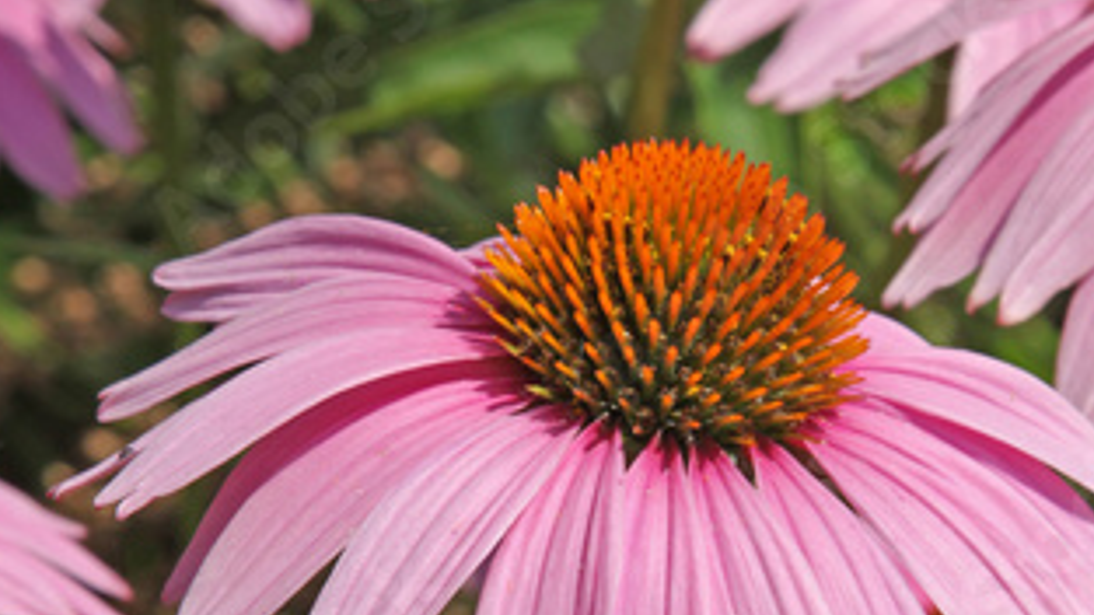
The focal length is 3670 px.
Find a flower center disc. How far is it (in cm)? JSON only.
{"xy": [676, 298], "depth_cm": 31.3}
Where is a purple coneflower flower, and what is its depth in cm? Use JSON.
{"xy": [648, 522], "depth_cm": 29.6}
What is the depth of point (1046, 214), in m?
0.338
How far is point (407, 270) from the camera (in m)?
0.319
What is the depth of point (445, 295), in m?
0.319
